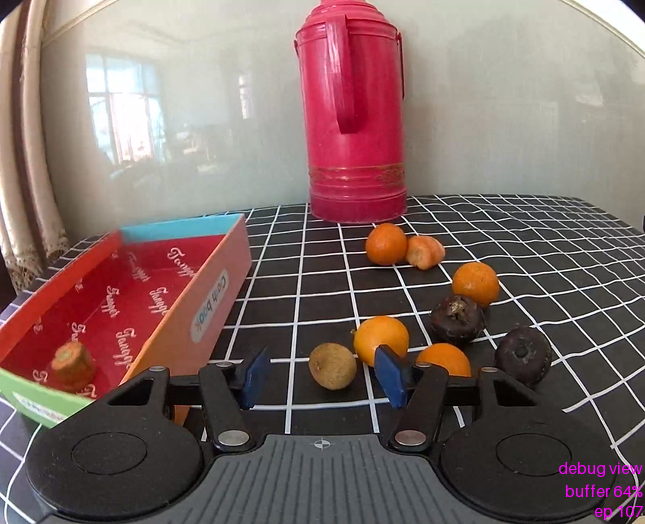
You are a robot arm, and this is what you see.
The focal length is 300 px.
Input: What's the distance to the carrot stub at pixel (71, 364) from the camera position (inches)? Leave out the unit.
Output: 6
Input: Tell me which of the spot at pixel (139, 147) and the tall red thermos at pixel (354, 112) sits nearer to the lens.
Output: tall red thermos at pixel (354, 112)
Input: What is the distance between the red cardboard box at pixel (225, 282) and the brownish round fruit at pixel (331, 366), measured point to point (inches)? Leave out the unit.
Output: 5
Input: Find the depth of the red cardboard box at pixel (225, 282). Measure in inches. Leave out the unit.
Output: 9
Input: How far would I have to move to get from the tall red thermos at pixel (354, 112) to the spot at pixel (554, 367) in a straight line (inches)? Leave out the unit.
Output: 13
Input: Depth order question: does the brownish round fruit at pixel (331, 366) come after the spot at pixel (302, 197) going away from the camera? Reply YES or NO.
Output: NO
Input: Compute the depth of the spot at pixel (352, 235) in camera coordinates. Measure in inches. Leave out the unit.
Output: 14
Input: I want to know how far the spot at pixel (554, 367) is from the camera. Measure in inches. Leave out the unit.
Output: 6
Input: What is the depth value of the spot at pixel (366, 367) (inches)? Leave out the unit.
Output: 7
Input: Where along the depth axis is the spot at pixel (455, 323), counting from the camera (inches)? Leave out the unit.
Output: 7
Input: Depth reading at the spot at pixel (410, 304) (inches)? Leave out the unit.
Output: 9
